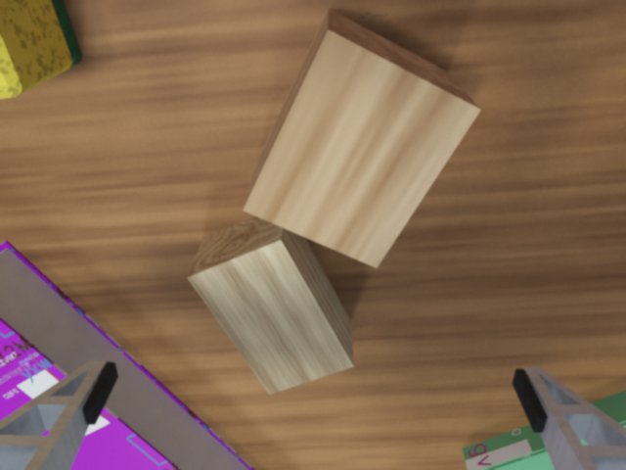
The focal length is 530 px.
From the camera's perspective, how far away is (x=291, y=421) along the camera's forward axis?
22.5 cm

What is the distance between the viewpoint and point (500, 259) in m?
0.183

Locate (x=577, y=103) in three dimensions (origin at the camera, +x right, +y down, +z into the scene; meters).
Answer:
(0.078, -0.039, 0.155)

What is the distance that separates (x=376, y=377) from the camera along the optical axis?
8.33 inches

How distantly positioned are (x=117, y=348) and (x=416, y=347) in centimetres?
11.6

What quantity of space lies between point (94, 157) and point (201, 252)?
0.147 ft

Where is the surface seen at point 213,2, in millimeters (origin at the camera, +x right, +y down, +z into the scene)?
(-27, -63, 144)

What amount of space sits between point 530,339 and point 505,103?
0.307ft

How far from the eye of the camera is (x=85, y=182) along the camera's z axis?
0.564 feet

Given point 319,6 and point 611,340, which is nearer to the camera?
point 319,6

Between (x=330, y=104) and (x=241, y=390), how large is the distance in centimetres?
13.9

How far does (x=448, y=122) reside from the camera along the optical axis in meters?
0.121

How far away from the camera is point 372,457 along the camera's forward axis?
0.774 feet

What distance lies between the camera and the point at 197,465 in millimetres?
212

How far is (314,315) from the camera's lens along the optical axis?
166 mm

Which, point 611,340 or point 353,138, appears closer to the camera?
point 353,138

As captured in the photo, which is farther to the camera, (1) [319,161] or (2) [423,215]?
(2) [423,215]
